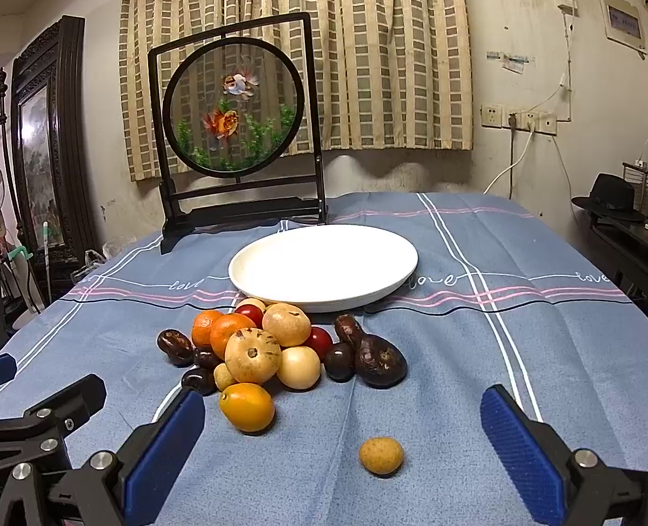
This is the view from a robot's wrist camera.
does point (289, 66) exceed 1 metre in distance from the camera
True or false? False.
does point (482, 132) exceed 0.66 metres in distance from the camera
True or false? True.
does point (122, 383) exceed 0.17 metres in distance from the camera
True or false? True.
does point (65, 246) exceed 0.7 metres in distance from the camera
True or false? True.
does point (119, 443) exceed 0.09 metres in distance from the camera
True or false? True.
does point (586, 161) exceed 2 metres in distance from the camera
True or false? False.
